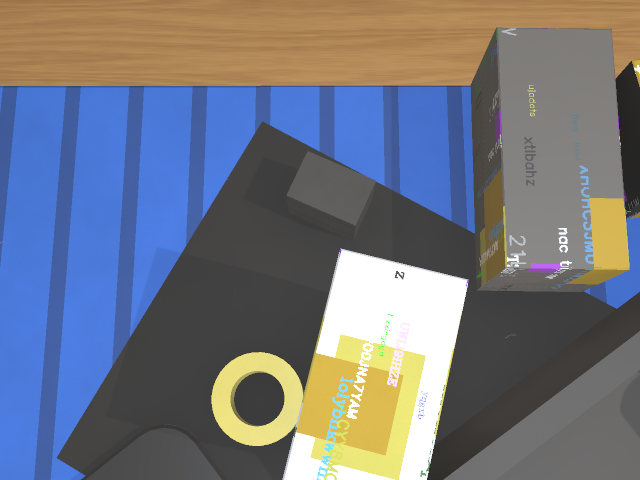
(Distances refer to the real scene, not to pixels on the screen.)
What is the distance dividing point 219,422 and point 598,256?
233mm

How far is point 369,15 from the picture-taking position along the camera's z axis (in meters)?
1.46

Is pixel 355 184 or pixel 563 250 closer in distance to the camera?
pixel 563 250

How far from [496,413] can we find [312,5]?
1.20 m

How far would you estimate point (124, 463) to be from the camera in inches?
17.48

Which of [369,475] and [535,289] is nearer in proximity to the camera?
[369,475]

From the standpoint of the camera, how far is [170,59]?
1440 millimetres

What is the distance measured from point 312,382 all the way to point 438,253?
19.1cm

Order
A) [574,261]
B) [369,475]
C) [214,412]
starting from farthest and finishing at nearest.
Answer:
[214,412] > [574,261] > [369,475]

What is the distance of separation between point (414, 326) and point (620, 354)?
104mm

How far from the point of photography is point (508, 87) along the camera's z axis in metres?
0.42

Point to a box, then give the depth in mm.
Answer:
(547, 162), 411 mm

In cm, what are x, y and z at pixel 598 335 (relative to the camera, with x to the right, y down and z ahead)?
(15.6, 5.4, 42.2)

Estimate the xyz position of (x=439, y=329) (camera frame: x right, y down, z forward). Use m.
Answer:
(0.051, 0.038, 0.319)

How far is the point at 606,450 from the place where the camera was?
1.478 feet

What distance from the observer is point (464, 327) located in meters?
0.47

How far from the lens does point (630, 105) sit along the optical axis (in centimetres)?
42.8

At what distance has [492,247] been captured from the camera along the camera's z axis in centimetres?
43.1
